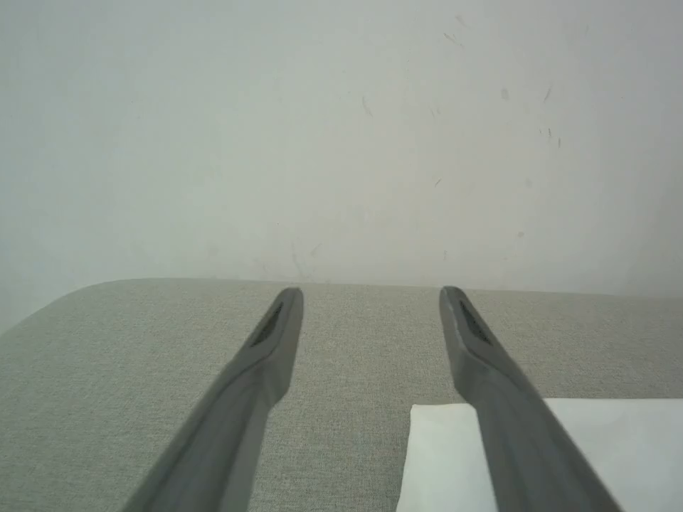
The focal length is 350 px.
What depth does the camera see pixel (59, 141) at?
59.5 cm
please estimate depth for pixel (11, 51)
53.6 cm
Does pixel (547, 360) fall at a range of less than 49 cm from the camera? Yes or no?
yes
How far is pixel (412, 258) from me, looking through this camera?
61.5 cm
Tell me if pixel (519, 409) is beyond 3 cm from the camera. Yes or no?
yes
